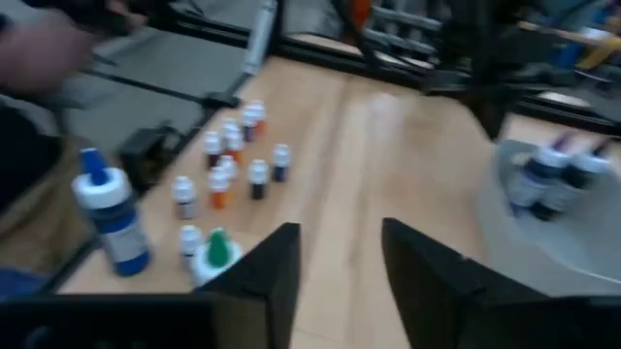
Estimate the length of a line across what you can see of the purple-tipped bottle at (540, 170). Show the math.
Physical size ≈ 3.6 cm
Edges: (529, 160), (553, 182)
Size in pixels = sqrt((553 - 529)^2 + (182 - 160)^2) = 33 px
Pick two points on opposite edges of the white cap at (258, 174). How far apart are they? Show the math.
Physical size ≈ 2.6 cm
Edges: (258, 159), (258, 183)
Size in pixels = 183 - 159 = 24 px
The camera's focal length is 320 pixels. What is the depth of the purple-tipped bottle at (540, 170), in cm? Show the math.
Depth = focal length * physical size / size in pixels = 320 * 3.6 / 33 = 34.9 cm
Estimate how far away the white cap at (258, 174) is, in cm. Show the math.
Depth = focal length * physical size / size in pixels = 320 * 2.6 / 24 = 34.7 cm
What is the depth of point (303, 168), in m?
0.404
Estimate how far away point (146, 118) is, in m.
1.721
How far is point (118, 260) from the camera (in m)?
0.244
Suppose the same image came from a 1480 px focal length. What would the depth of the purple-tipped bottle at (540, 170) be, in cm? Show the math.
Depth = focal length * physical size / size in pixels = 1480 * 3.6 / 33 = 161.5 cm
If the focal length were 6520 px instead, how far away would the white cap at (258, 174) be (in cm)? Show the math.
Depth = focal length * physical size / size in pixels = 6520 * 2.6 / 24 = 706.3 cm
